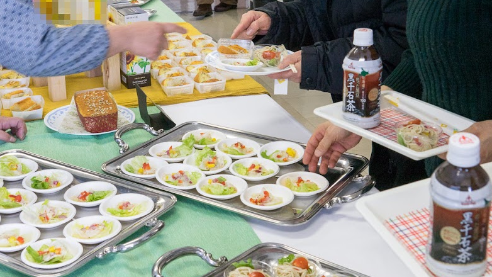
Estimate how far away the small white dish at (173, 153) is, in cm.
185.1
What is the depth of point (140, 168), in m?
1.752
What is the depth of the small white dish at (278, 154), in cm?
183.1
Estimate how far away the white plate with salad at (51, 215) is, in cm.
155.0
